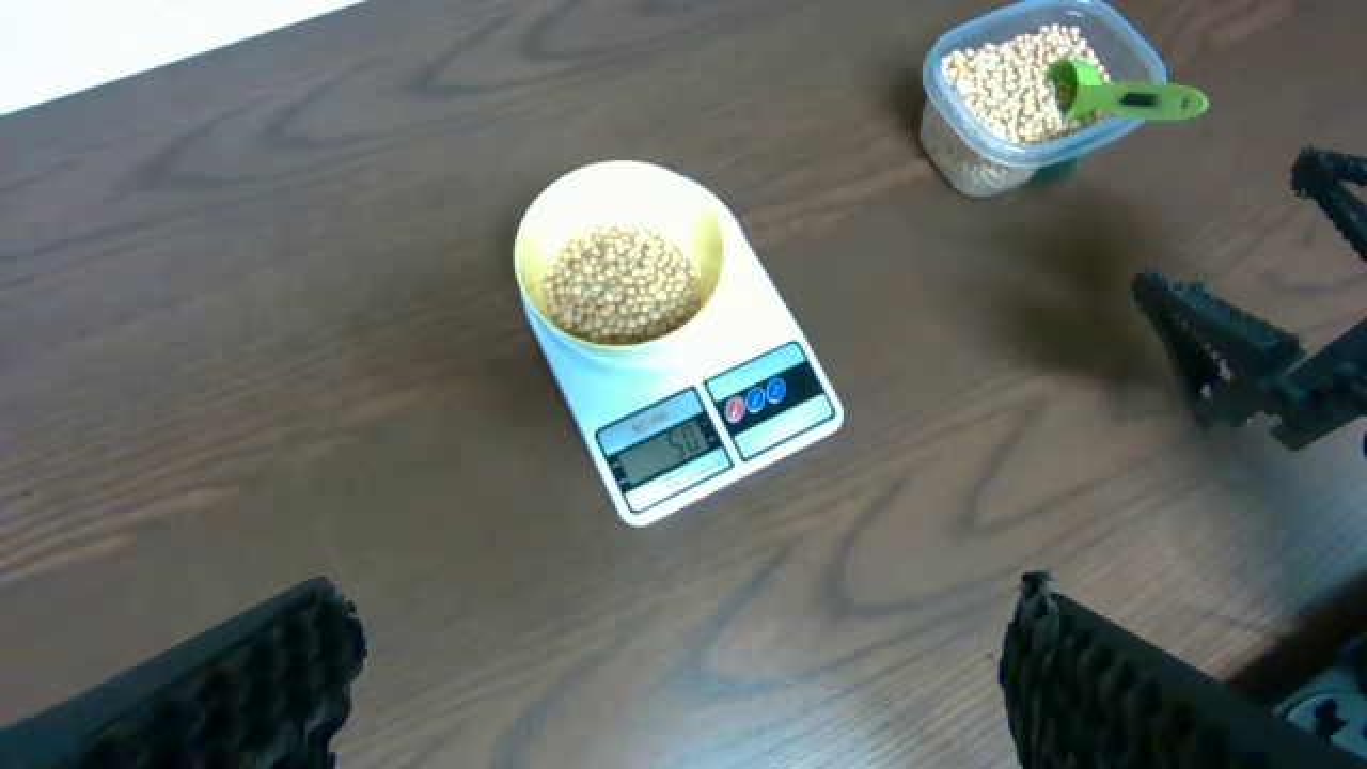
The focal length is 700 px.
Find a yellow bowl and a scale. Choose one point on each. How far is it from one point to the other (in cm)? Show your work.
Yellow bowl: at (620, 193), depth ≈ 41.7 cm
Scale: at (699, 404), depth ≈ 42.4 cm
Offset across the image ≈ 13.6 cm
Depth offset = 42.4 − 41.7 = 0.7 cm
Straight-line distance = √(offset across the image² + depth offset²) = √(13.6² + 0.7²) = 13.6 cm
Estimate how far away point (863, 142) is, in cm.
52.6
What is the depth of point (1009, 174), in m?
0.48
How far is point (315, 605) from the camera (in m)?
0.09
